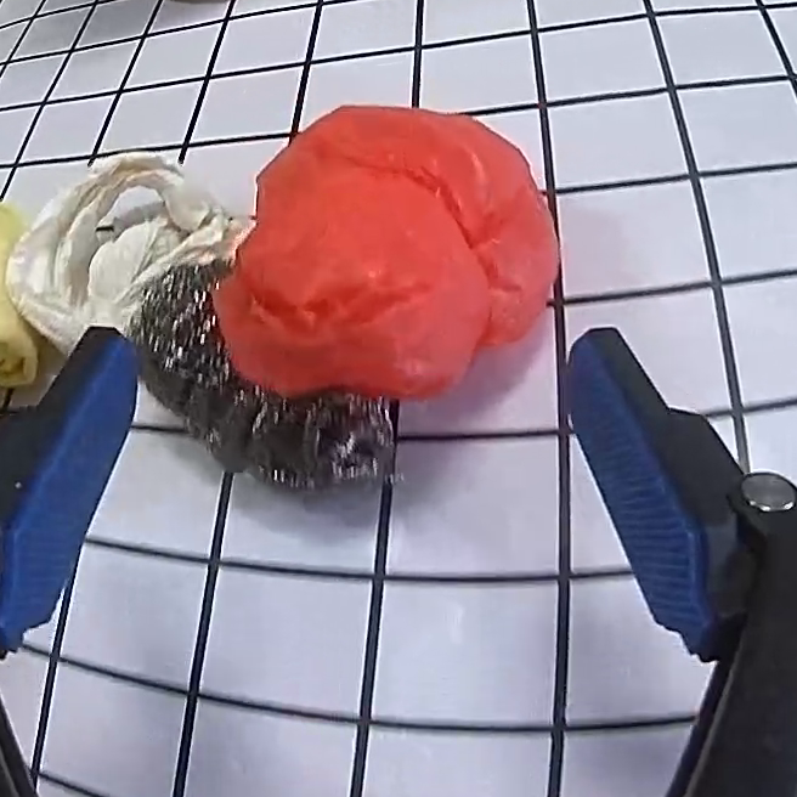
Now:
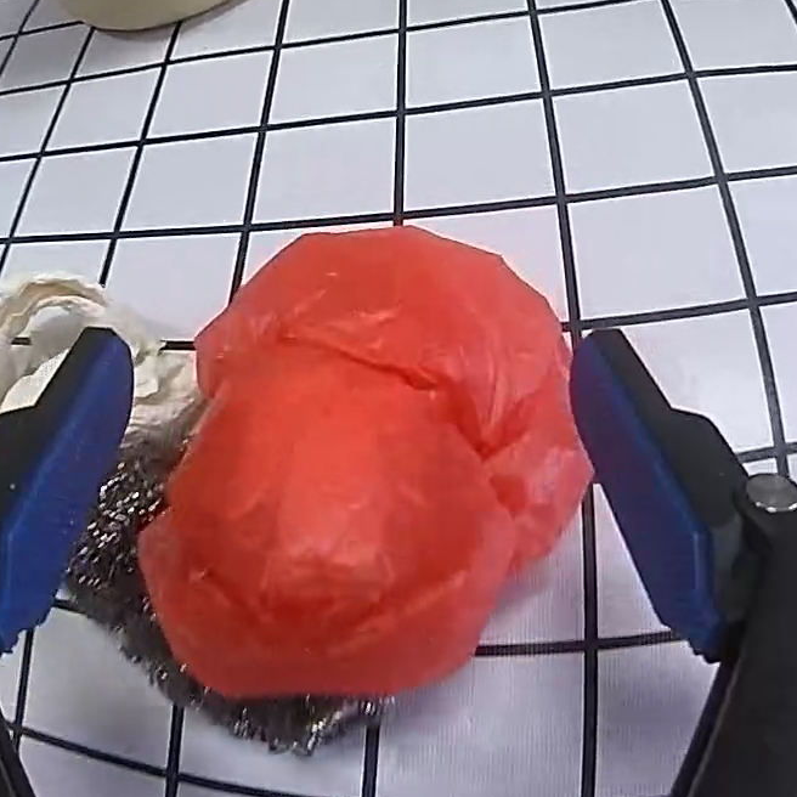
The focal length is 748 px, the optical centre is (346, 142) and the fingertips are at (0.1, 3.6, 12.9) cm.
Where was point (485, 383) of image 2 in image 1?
[473, 192]
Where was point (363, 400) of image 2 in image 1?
[383, 189]
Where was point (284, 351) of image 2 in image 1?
[322, 163]
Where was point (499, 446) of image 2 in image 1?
[485, 238]
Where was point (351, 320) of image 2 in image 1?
[374, 145]
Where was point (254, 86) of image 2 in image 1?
[300, 33]
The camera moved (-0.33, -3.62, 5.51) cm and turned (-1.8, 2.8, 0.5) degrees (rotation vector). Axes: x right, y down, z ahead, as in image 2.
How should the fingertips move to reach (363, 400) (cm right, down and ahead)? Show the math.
Same point in image 1: (383, 189)
Lens distortion: small
With the camera's turn undone = (383, 189) rotated by (1.8, -2.8, -0.5) degrees = (347, 165)
Parallax in y = 165 - 400 = -235 px
Pixels from centre = 165 - 142 = 23 px
Depth = (focal length × move down - pixels from centre × move ahead) / parallax = (748 × (-3.62) - 23 × 5.51) / (-235) = (-2707.76 - 126.73) / (-235) = -2834.49 / (-235) = 12.1 cm
Right of the camera ≈ 0.3 cm
Down from the camera ≈ 4.4 cm
From the fingertips = (right, down, depth) - fingertips = (0.3, 4.4, 12.1) - (0.1, 3.6, 12.9) = (0.2, 0.8, -0.8) cm
Between the fingers? yes
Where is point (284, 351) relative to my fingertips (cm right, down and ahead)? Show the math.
Same point in image 1: (322, 163)
Lens distortion: small
With the camera's turn undone = (322, 163) rotated by (1.8, -2.8, -0.5) degrees = (285, 140)
Parallax in y = 140 - 351 = -211 px
Pixels from centre = 140 - 142 = -2 px
Depth = (focal length × move down - pixels from centre × move ahead) / parallax = (748 × (-3.62) - (-2) × 5.51) / (-211) = (-2707.76 - (-11.02)) / (-211) = -2696.74 / (-211) = 12.8 cm
Right of the camera = (x - centre x) × depth / focal length = (284 - 346) × 12.8 / 748 = -1.1 cm
Down from the camera = (y - centre y) × depth / focal length = (351 - 142) × 12.8 / 748 = 3.6 cm
From the fingertips = (right, down, depth) - fingertips = (-1.1, 3.6, 12.8) - (0.1, 3.6, 12.9) = (-1.2, 0.0, -0.1) cm
Between the fingers? yes
